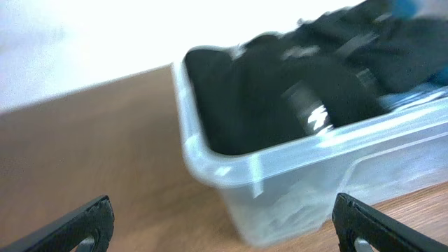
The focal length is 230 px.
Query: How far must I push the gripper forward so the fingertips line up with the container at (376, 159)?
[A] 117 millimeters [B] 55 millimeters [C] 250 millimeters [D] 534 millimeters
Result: [B] 55 millimeters
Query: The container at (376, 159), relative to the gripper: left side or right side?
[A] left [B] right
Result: [B] right
